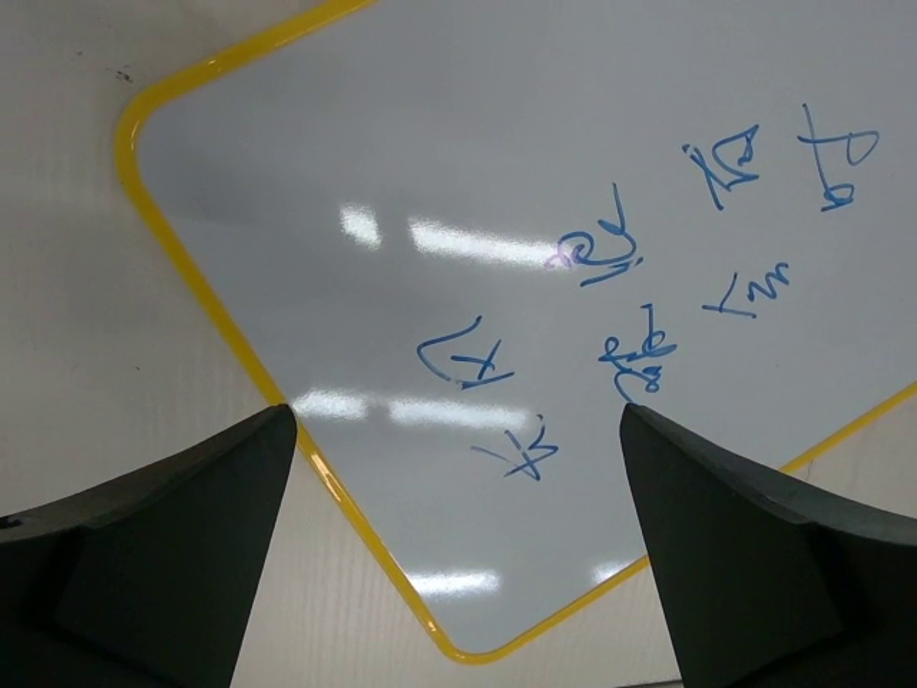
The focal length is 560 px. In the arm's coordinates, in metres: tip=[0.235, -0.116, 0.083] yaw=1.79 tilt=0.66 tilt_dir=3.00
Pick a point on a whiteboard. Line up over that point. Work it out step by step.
Whiteboard: pixel (466, 225)
Going straight down, the gripper lands at: (407, 346)
Error right in the image ~ 0.024 m
Error up in the image ~ 0.046 m
Image right, in the arm's axes = (cos(yaw), sin(yaw)) = (cos(1.79), sin(1.79)) = (-0.217, 0.976)
Image up, in the arm's axes = (-sin(yaw), cos(yaw)) = (-0.976, -0.217)
Move = error right * image right + error up * image up = 0.024 * (-0.217, 0.976) + 0.046 * (-0.976, -0.217) = (-0.050, 0.013) m
New position = tip + move = (0.235, -0.116) + (-0.050, 0.013) = (0.185, -0.103) m
Length of the move = sqrt((-0.050)**2 + 0.013**2) = 0.052 m
Lined up before the move (within 0.02 m)? 0.052 >= 0.02, so no
